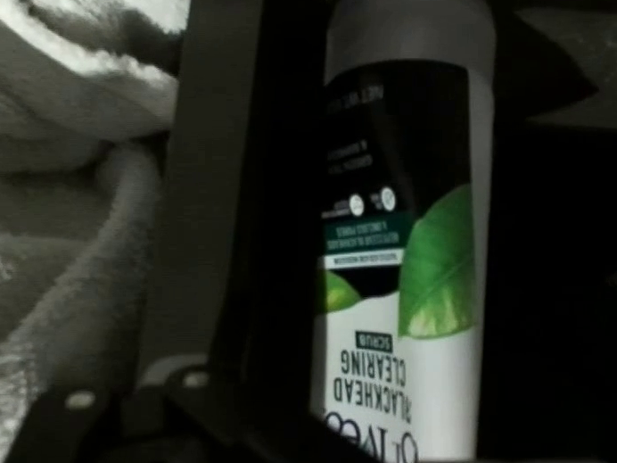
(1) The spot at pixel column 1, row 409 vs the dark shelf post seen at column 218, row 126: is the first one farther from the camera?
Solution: Nope.
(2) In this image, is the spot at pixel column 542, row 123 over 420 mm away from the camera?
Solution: Nope.
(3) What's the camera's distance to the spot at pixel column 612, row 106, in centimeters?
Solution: 22.7 cm.
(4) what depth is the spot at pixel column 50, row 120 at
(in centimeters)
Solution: 19.9 cm.
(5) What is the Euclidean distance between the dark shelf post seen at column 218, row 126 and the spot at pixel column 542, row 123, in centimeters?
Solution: 13.7 cm.
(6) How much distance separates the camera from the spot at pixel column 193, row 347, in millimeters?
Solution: 152 mm.
